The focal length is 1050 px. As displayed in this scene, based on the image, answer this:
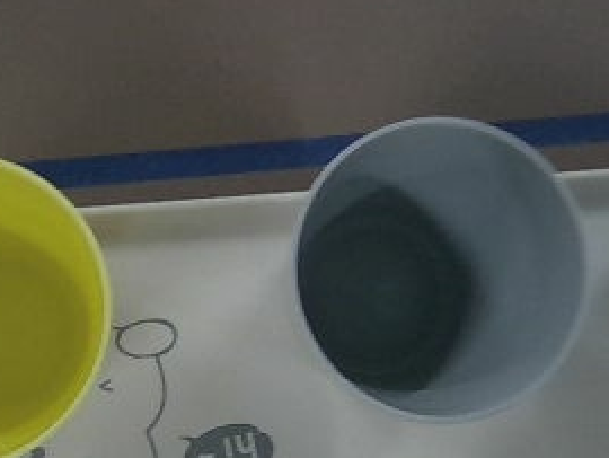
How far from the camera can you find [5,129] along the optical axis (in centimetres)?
33.9

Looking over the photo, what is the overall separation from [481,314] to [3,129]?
0.163 m

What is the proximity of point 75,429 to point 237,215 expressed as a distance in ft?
0.281

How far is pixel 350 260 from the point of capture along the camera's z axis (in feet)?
1.119

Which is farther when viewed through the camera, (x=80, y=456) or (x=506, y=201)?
(x=80, y=456)

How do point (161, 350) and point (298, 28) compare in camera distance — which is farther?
point (298, 28)

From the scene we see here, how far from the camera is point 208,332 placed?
335 mm

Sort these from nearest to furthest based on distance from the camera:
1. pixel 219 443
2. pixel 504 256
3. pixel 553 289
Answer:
pixel 553 289
pixel 504 256
pixel 219 443

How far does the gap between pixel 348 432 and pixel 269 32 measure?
13.6 cm

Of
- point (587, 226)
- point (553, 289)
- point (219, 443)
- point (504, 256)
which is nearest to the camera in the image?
point (553, 289)

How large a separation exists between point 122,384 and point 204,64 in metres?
0.109

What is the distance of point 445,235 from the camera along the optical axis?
0.333m

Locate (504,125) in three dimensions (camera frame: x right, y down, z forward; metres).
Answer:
(0.068, -0.035, 0.363)

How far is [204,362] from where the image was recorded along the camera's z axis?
33.3cm

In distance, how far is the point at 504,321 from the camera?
0.996 ft

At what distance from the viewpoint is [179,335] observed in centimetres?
33.3

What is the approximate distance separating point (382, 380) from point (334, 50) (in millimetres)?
112

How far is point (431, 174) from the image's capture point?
302 millimetres

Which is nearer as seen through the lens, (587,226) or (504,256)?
(504,256)

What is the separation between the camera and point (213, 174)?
0.346 m

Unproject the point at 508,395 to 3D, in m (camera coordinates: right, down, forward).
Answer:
(0.050, 0.041, 0.261)

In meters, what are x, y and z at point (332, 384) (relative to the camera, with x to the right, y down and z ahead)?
(0.009, 0.050, 0.338)

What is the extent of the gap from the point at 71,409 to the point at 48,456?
0.088 m
